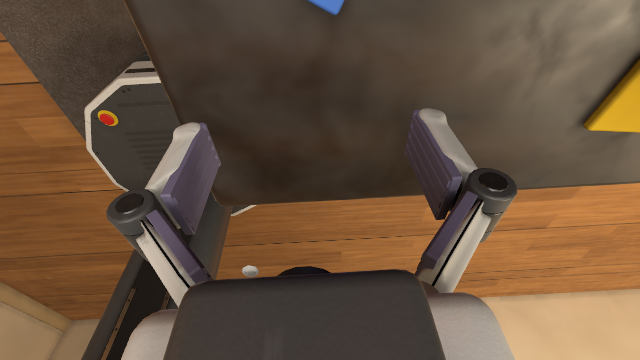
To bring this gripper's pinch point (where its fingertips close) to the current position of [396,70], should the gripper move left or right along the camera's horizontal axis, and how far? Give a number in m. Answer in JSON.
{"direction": "right", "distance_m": 0.042}

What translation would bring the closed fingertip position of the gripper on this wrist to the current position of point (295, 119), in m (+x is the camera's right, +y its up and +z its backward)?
(-0.009, 0.014, -0.022)

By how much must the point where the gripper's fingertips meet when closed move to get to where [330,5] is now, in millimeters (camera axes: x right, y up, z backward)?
(8, 50, 21)

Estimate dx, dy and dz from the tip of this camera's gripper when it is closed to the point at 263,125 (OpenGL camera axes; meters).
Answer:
(-0.027, 0.011, -0.024)

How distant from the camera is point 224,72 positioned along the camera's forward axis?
137 millimetres

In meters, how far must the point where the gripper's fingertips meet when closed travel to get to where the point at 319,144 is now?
0.035

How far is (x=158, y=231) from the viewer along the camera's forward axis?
86 mm

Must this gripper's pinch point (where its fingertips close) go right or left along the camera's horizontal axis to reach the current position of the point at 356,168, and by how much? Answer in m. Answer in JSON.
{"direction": "right", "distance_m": 0.028}

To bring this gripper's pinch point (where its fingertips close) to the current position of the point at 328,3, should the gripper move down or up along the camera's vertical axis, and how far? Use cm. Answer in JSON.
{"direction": "up", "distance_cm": 5.1}

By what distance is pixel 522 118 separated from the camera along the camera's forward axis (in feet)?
0.534

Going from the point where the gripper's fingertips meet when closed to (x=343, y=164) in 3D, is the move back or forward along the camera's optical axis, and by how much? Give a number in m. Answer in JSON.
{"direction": "forward", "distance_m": 0.047}

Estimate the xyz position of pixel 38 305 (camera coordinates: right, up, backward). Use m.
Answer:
(-2.080, -0.927, -2.110)

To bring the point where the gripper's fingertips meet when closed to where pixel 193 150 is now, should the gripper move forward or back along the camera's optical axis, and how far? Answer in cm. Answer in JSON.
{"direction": "back", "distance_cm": 2.0}

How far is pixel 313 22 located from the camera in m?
0.123

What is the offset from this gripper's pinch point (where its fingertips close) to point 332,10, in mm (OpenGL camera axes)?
(9, 49, 19)

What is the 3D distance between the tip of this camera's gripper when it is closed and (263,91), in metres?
0.037

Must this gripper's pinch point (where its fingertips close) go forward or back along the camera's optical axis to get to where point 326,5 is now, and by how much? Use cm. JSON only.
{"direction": "back", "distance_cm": 2.1}
